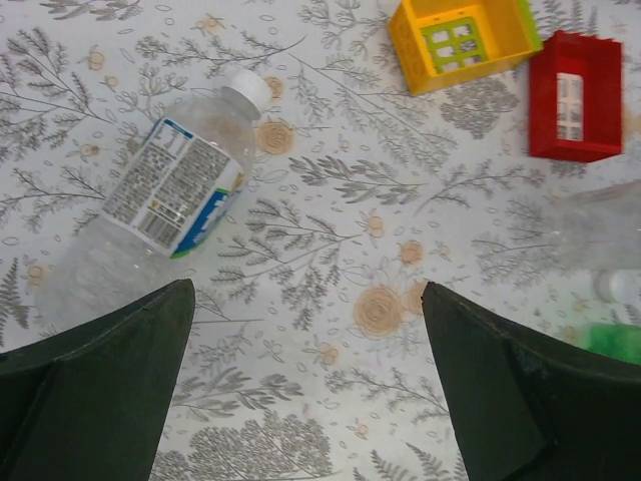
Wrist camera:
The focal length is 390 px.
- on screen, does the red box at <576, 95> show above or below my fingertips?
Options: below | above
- above
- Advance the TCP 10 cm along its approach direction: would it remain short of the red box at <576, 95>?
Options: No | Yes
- Yes
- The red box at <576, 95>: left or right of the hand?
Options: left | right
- right
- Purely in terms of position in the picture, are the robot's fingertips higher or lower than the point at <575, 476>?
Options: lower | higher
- higher
